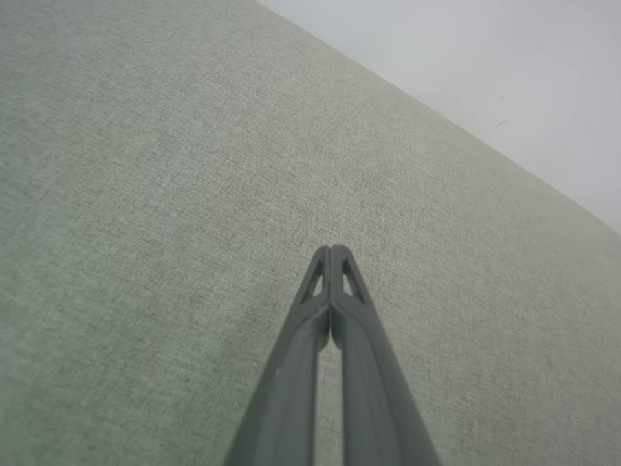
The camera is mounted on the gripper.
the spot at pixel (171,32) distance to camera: 24 cm
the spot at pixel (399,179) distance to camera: 24 cm
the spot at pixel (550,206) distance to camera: 35 cm
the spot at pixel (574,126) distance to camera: 55 cm
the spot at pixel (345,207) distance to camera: 20 cm
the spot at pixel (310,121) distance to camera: 24 cm
